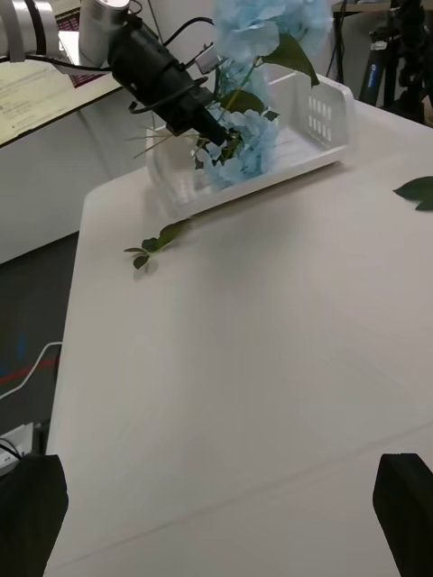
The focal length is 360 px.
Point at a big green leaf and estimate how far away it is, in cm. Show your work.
Pixel: (244, 101)
Edge pixels: (219, 101), (261, 101)
Span in pixels = 261 − 219 = 42 px
True span ≈ 7.0 cm
Depth = focal length × true span / span in pixels = 360 × 7.0 / 42 = 60.0 cm
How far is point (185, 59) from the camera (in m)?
2.017
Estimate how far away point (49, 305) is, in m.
2.004
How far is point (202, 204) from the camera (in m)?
0.647
